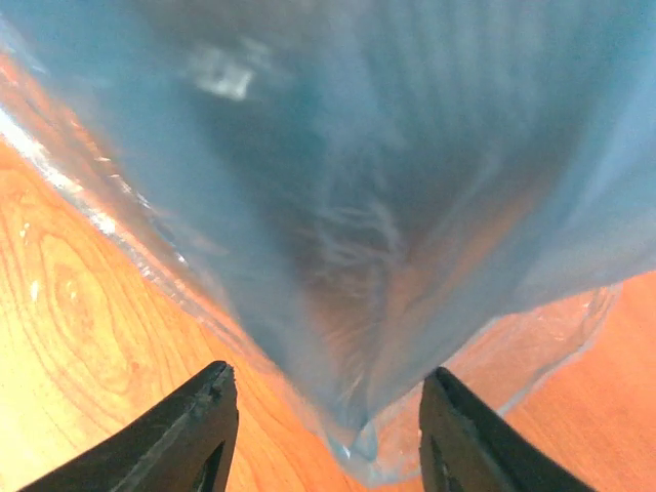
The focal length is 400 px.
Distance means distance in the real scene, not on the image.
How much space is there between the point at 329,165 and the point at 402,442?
160mm

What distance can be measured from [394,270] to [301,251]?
0.05m

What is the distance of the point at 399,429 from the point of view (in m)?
0.22

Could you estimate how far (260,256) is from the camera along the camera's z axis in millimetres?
213

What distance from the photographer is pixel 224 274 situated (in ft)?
0.69

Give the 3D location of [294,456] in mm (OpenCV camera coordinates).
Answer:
(-18, 118, 221)

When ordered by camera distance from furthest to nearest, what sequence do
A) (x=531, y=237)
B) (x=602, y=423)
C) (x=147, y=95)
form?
(x=602, y=423) → (x=531, y=237) → (x=147, y=95)

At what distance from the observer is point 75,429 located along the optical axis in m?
0.20

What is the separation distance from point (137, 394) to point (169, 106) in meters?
0.15

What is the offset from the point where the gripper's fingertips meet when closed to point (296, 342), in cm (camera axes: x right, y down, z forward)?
(-1.8, 1.9, 11.3)

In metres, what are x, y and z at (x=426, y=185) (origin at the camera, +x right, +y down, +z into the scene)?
(0.056, -0.033, 0.227)

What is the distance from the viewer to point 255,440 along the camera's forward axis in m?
0.22

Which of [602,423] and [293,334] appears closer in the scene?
[293,334]

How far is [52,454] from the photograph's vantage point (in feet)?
0.64

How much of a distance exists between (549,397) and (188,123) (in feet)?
0.95

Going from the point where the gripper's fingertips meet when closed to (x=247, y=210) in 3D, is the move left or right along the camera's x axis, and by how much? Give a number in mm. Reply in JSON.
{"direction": "left", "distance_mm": 44}

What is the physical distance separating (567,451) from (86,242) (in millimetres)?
333

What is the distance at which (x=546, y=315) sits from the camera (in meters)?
0.29

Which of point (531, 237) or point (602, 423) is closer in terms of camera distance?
point (531, 237)

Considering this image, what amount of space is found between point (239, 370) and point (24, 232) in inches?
5.78

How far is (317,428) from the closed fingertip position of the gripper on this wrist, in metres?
0.15

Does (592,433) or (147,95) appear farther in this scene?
(592,433)

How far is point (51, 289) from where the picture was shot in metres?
0.22

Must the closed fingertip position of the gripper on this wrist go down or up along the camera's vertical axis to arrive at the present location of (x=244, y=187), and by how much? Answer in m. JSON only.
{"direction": "up", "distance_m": 0.063}

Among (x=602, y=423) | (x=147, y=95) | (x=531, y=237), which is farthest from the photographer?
(x=602, y=423)

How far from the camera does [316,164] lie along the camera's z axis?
21.9 centimetres

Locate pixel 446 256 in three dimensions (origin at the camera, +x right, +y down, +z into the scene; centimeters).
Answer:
(6.7, 0.7, 22.7)
